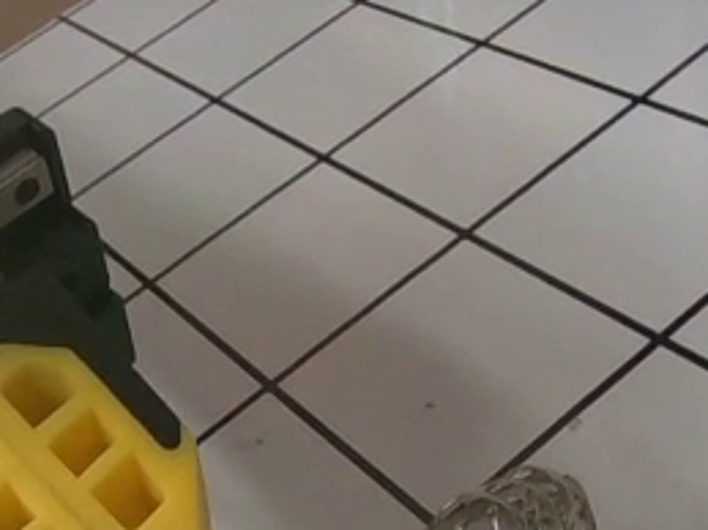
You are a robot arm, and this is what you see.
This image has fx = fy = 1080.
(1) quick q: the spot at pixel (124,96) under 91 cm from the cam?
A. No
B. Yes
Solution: B
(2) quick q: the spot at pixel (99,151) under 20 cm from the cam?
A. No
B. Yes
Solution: A
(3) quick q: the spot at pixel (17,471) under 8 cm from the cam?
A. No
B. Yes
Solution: A
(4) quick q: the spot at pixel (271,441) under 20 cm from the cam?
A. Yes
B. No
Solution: B
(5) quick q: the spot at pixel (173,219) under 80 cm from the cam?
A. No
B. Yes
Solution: B
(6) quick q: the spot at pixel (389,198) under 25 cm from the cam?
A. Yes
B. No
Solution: B
